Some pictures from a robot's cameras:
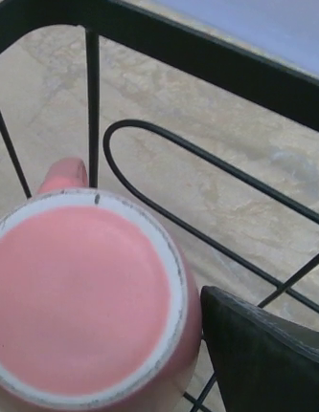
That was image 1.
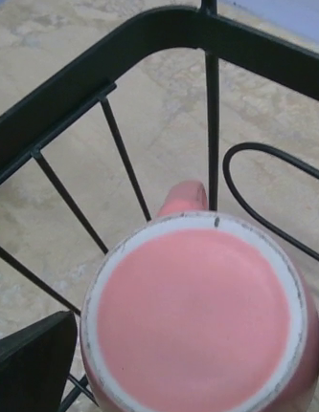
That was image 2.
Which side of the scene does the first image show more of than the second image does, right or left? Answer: Right.
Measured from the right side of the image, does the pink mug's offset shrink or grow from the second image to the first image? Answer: Grow.
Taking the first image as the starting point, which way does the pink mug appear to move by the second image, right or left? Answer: Right.
